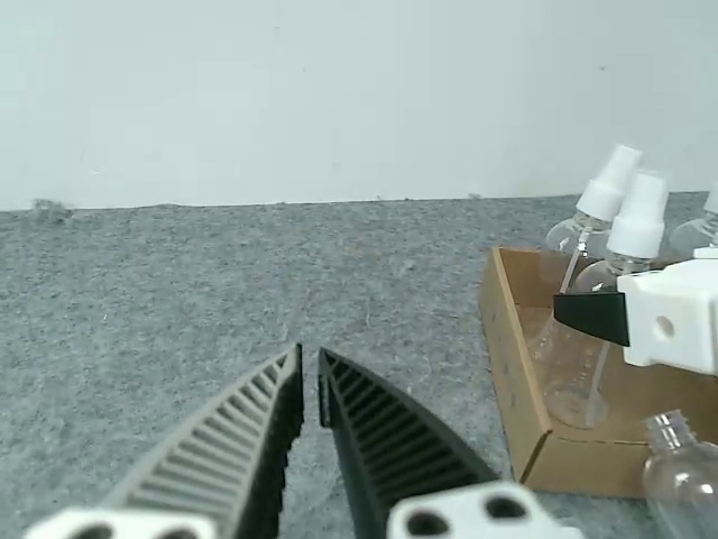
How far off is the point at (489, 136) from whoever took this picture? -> 17.8 inches
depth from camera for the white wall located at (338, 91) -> 16.5 inches
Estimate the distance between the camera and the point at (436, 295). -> 13.6 inches
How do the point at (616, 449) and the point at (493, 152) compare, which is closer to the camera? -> The point at (616, 449)
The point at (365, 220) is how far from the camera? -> 16.3 inches
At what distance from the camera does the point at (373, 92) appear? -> 16.6 inches
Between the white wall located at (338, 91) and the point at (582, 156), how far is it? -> 9.3 inches
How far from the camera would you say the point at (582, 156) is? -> 18.6 inches
